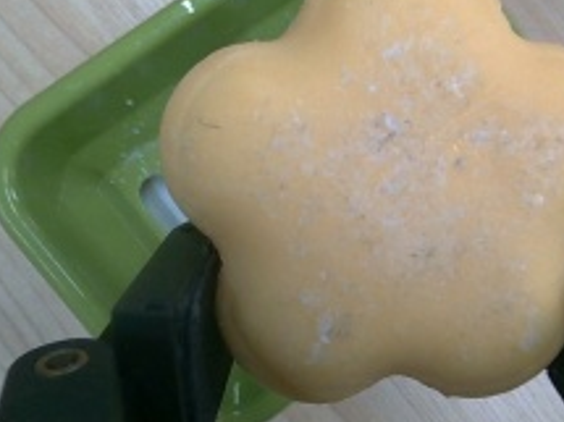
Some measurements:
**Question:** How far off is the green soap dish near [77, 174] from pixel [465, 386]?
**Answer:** 11.5 centimetres

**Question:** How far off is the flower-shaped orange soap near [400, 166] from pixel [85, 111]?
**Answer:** 9.6 centimetres

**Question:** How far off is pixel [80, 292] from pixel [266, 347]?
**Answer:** 7.4 centimetres

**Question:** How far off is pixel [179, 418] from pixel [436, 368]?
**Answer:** 3.1 centimetres

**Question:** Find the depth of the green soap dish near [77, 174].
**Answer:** I'd say 15.1 centimetres.

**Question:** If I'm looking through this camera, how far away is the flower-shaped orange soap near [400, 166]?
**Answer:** Around 6.6 centimetres.

